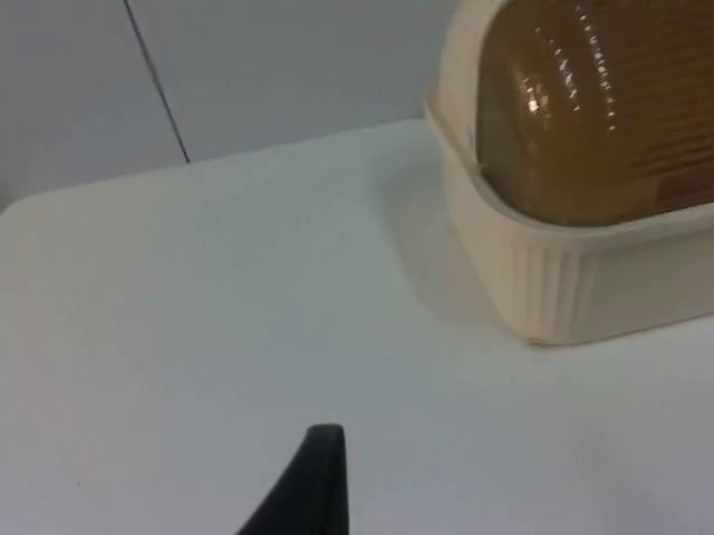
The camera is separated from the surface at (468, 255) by 61.8 cm.
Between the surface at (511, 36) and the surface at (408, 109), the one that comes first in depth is the surface at (511, 36).
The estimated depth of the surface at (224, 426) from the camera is 51.4 cm.
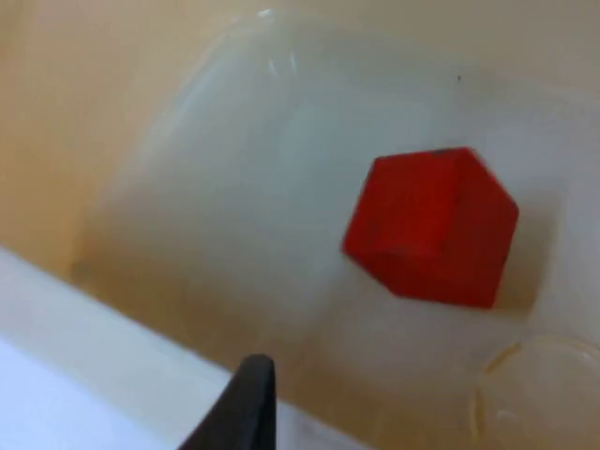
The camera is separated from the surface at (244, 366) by 10.9 cm.
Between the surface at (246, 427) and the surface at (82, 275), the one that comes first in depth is the surface at (246, 427).
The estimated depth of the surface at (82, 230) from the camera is 32.1 cm.
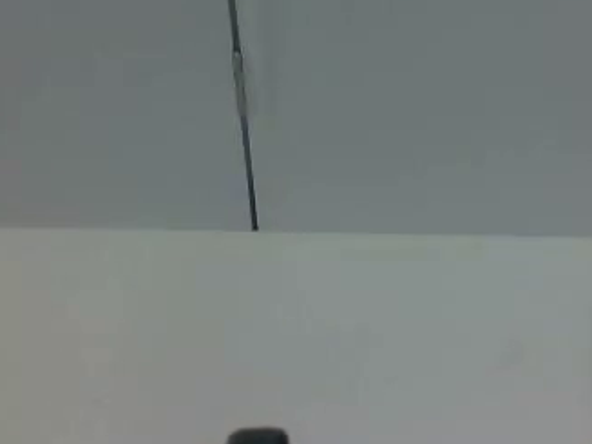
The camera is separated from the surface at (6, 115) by 60.6 cm.
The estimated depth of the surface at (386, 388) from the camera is 59.8 cm.
